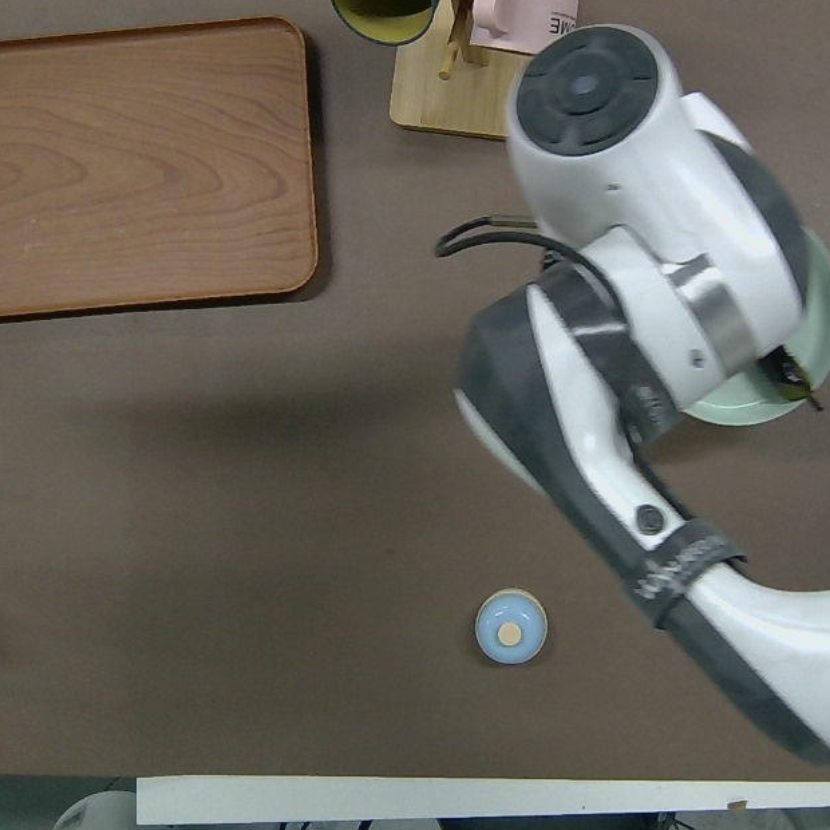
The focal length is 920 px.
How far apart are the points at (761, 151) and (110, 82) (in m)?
0.62
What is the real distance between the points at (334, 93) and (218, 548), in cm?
43.9
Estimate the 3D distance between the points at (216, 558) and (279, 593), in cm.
6.5
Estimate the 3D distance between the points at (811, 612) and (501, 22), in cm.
48.8
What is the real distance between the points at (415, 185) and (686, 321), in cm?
50.6
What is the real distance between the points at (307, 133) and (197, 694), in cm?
52.1
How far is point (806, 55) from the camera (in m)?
0.88
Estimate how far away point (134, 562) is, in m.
0.83
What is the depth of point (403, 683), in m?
0.82
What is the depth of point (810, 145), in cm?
87.5
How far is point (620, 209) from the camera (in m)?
0.41
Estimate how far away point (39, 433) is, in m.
0.84
